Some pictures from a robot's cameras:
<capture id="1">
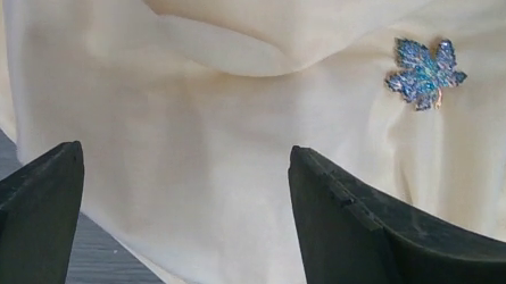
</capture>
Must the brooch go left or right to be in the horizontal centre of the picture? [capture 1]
left
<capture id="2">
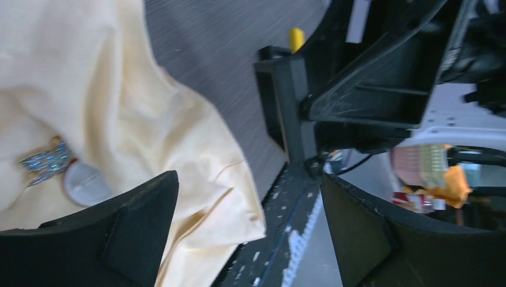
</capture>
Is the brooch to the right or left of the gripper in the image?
left
